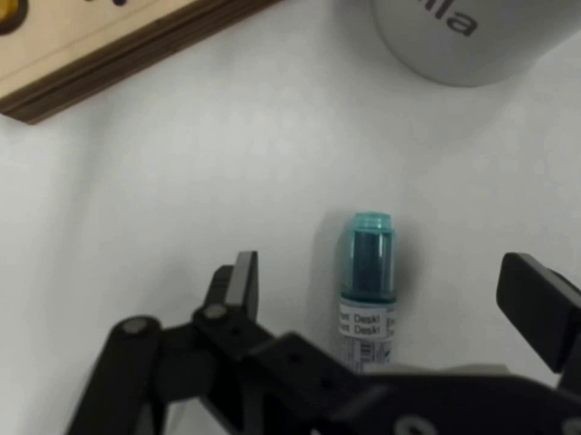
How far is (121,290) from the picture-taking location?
199 millimetres

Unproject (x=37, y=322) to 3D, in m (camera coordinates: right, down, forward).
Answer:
(-0.114, 0.048, 0.200)

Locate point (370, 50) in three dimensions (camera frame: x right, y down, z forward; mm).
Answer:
(35, -73, 194)

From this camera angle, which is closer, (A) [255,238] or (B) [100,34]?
(B) [100,34]

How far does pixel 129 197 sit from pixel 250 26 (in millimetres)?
93

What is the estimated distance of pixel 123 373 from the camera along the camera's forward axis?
9.2 cm

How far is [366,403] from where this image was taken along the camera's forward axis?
0.255 feet

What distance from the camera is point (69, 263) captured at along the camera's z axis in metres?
0.200

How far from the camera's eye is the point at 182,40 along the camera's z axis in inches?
7.52

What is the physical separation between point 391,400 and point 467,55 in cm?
13.2

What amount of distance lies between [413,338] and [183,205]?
0.381 feet

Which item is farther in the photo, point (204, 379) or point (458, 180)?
point (458, 180)

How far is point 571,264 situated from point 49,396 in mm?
236

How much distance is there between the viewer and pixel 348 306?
0.172m

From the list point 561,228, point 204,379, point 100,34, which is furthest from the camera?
point 561,228

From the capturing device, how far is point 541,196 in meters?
0.190

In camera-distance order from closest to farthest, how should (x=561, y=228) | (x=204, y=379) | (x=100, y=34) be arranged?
(x=204, y=379) < (x=100, y=34) < (x=561, y=228)

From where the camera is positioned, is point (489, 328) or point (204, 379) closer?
point (204, 379)

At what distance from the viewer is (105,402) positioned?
0.279 ft

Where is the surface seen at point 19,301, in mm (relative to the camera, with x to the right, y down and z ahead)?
(-122, 38, 201)

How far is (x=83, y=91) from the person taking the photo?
7.55 inches

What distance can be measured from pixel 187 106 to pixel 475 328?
0.522 ft

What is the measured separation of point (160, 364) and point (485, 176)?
154mm
